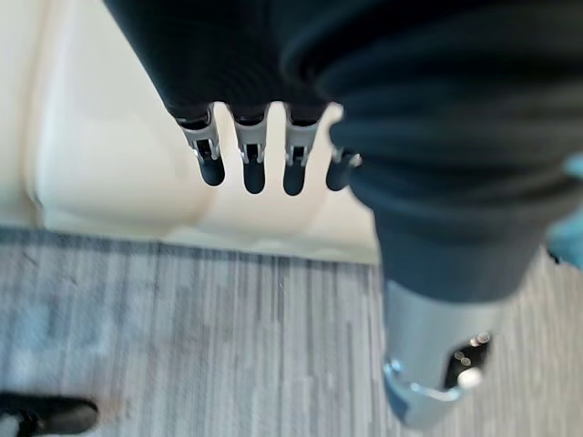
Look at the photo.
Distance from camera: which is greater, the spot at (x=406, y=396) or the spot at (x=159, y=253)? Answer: the spot at (x=159, y=253)
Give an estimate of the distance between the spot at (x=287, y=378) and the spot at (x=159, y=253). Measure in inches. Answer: 19.4 inches
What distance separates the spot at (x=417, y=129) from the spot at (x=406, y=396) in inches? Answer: 2.5 inches
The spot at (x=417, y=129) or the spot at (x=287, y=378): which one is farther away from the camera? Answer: the spot at (x=287, y=378)
